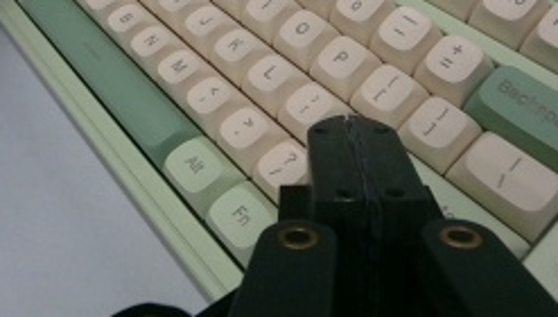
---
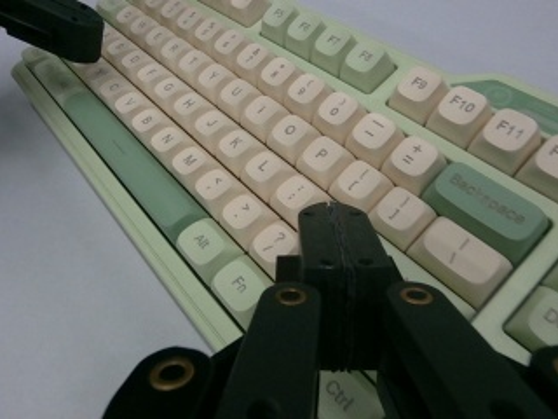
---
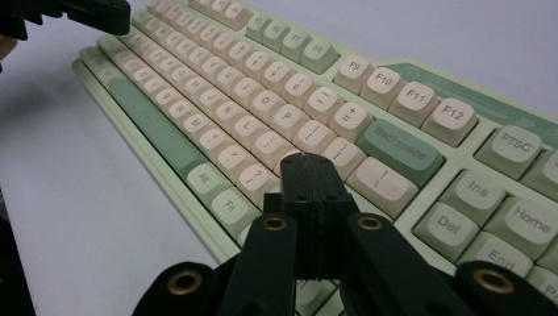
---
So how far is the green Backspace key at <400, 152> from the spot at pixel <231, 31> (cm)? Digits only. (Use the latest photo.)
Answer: 16.0
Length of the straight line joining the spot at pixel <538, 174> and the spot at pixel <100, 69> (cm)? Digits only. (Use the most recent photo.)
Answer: 28.5
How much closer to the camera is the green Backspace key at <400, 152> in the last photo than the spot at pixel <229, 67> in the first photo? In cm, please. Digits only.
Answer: 3.6
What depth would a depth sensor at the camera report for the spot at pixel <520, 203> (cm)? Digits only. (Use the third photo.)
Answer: 10.7
